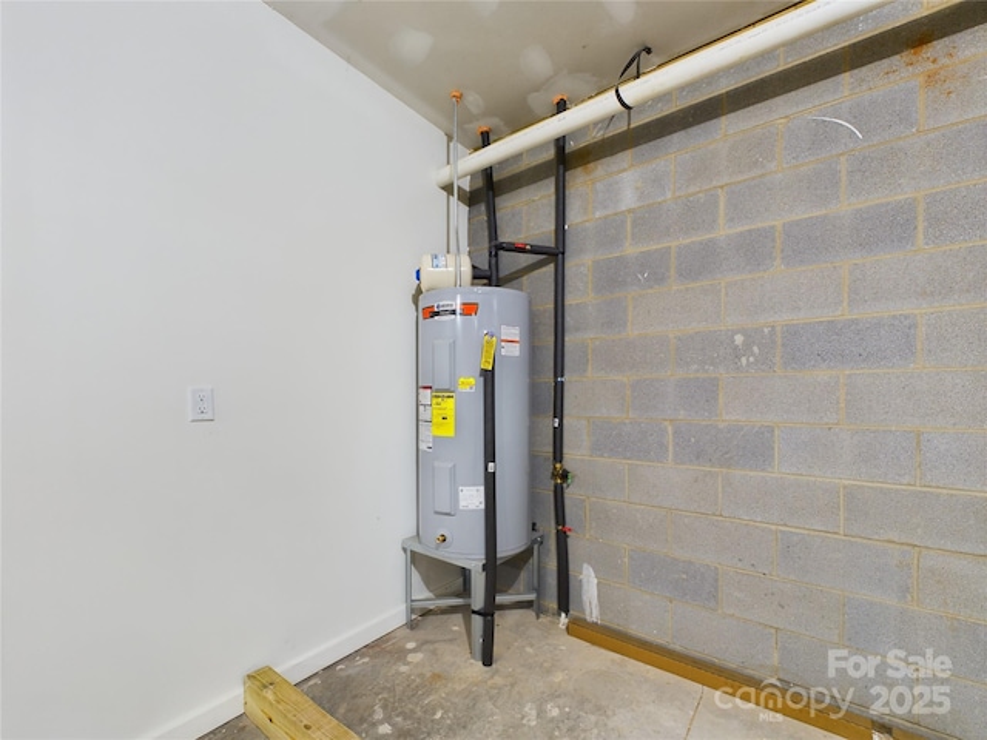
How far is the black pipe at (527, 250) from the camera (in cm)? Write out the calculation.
Endpoints: (496, 245), (558, 252)
Actual span ≈ 28.9 cm
Apparent span = sqrt((558 - 496)^2 + (252 - 245)^2) = 62 px
Focal length ≈ 440 px
Depth = focal length * actual span / apparent span = 440 * 28.9 / 62 = 205.1 cm
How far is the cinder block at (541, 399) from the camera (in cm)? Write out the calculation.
Endpoints: (537, 377), (537, 416)
Actual span ≈ 19.3 cm
Apparent span = 416 - 377 = 39 px
Depth = focal length * actual span / apparent span = 440 * 19.3 / 39 = 217.7 cm
